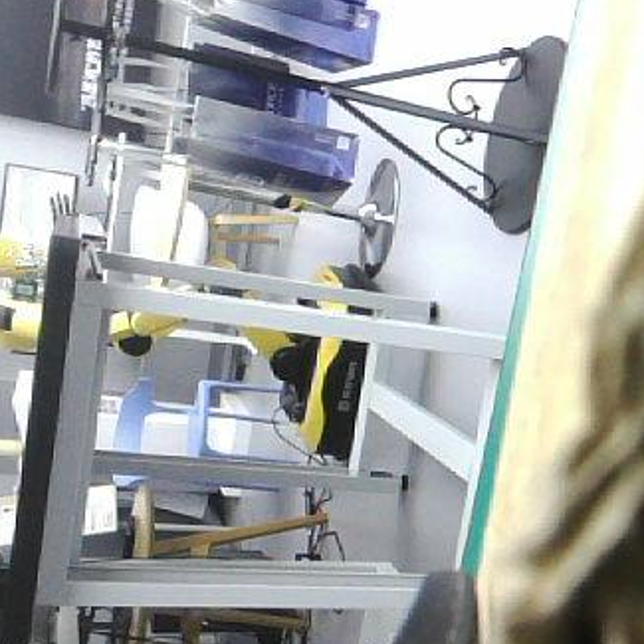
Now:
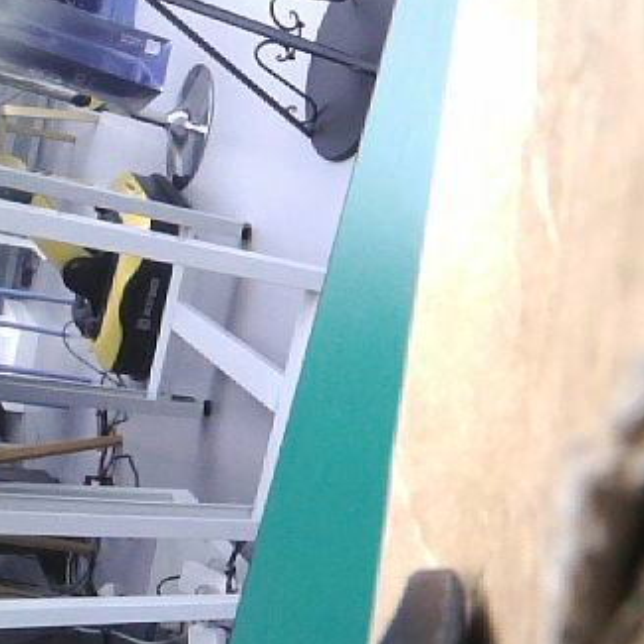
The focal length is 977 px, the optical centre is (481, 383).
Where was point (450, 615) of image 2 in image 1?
on the gripper
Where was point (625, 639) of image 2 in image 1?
moved
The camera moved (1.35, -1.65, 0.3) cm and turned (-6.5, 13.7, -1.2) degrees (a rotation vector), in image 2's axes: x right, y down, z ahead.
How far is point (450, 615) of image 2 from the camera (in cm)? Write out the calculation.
Match in image 1: it moves with the camera, so can't triangulate
Estimated depth: about 10.2 cm
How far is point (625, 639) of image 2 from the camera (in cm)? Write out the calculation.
Match in image 1: it moved, so can't triangulate
Estimated depth: about 8.9 cm
